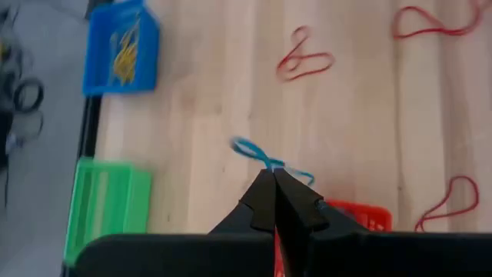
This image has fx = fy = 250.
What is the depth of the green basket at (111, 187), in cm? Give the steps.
Actual size ≈ 11.6 cm
Edges: (70, 210), (146, 220)
Apparent size = sqrt((146 - 70)^2 + (220 - 210)^2) = 77 px
Depth = focal length * actual size / apparent size = 250 * 11.6 / 77 = 37.7 cm
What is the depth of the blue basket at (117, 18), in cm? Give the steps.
Actual size ≈ 11.8 cm
Edges: (88, 48), (157, 48)
Apparent size = 157 - 88 = 69 px
Depth = focal length * actual size / apparent size = 250 * 11.8 / 69 = 42.8 cm
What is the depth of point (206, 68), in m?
0.397
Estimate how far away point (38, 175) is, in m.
1.699
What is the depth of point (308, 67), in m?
0.344
